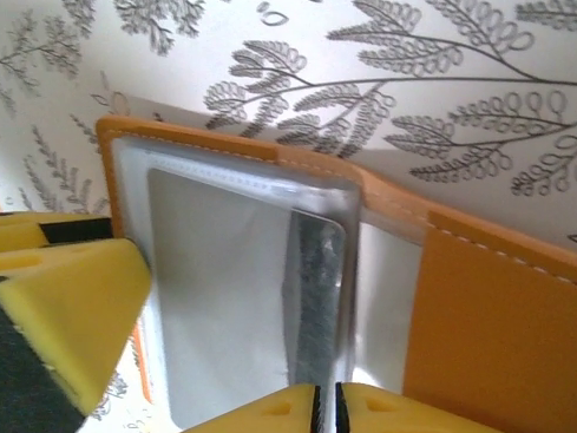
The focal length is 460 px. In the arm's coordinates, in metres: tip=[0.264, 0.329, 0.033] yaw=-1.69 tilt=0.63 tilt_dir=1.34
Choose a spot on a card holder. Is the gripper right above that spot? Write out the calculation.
Card holder: at (532, 335)
Going straight down, the gripper lands at: (365, 366)
Error right in the image ≈ 0.034 m
Error up in the image ≈ 0.025 m
Image right, in the arm's axes = (cos(yaw), sin(yaw)) = (cos(-1.69), sin(-1.69)) = (-0.119, -0.993)
Image up, in the arm's axes = (-sin(yaw), cos(yaw)) = (0.993, -0.119)
Move = error right · image right + error up · image up = 0.034 · (-0.119, -0.993) + 0.025 · (0.993, -0.119) = (0.021, -0.037) m
Target = tip + move = (0.264, 0.329) + (0.021, -0.037) = (0.285, 0.292) m
Distance to move = √(0.021² + (-0.037)²) = 0.043 m
Lined up (within 0.02 m)? 0.043 ≥ 0.02, so no
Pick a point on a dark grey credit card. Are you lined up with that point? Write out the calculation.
Dark grey credit card: at (320, 288)
Going straight down, the gripper lands at: (365, 366)
Error right in the image ≈ -0.007 m
Error up in the image ≈ 0.021 m
Image right, in the arm's axes = (cos(yaw), sin(yaw)) = (cos(-1.69), sin(-1.69)) = (-0.119, -0.993)
Image up, in the arm's axes = (-sin(yaw), cos(yaw)) = (0.993, -0.119)
Move = error right · image right + error up · image up = -0.007 · (-0.119, -0.993) + 0.021 · (0.993, -0.119) = (0.022, 0.004) m
Target = tip + move = (0.264, 0.329) + (0.022, 0.004) = (0.286, 0.333) m
Distance to move = √(0.022² + 0.004²) = 0.022 m
Lined up (within 0.02 m)? 0.022 ≥ 0.02, so no
